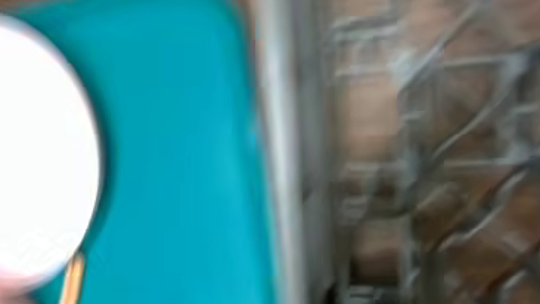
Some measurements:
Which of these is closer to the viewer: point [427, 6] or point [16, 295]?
Point [427, 6].
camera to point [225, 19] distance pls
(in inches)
11.4 in.
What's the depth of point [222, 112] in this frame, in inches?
11.8 in.
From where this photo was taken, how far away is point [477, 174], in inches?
10.2 in.
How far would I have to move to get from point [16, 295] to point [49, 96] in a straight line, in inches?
5.9 in.
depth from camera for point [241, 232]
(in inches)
12.0 in.
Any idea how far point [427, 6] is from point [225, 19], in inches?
4.5 in.
